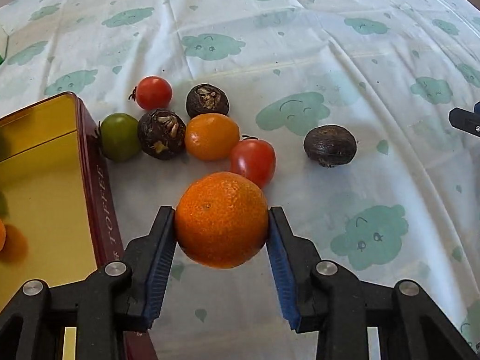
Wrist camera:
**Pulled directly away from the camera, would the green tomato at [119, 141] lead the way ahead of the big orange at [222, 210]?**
yes

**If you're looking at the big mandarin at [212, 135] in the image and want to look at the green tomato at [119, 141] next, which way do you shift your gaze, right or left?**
left

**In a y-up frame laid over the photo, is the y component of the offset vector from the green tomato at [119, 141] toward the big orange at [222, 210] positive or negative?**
negative

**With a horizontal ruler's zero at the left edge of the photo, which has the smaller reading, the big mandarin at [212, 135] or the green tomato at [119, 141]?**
the green tomato

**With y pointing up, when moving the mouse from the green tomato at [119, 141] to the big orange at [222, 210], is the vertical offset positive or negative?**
negative

